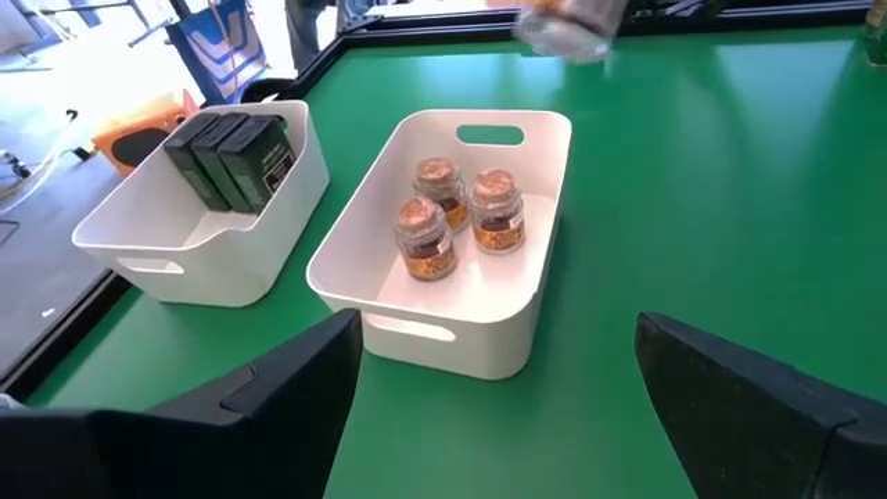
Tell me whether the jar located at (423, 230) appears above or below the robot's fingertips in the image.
Above
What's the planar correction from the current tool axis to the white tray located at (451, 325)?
Left 0.3 in, down 2.5 in
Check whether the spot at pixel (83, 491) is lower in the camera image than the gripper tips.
Yes
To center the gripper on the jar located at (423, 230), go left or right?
Left
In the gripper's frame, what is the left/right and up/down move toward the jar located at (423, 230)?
Left 1.1 in, down 1.5 in
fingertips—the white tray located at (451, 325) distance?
5.3 in
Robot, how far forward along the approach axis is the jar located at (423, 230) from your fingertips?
8.2 in
